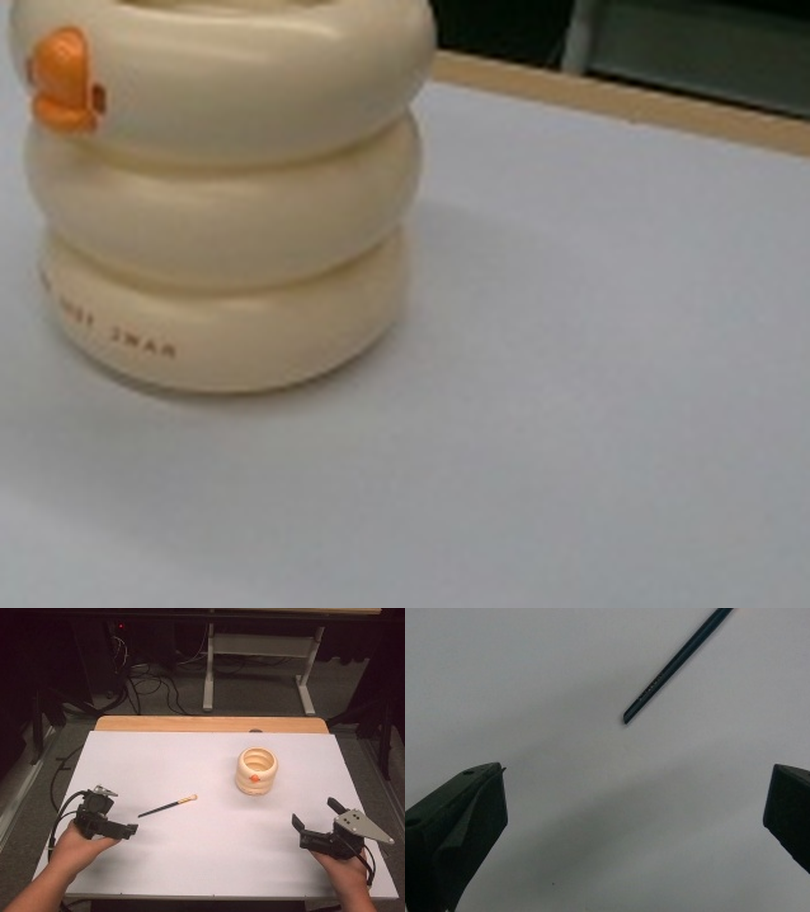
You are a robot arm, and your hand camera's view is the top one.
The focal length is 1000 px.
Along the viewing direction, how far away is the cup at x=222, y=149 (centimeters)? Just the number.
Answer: 21.1
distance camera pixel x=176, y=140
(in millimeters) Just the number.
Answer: 208
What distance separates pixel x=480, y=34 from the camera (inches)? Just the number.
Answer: 68.6
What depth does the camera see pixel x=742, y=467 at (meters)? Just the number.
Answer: 0.256
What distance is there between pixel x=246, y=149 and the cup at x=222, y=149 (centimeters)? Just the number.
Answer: 0.5
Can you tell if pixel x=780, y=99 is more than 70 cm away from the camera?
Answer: Yes
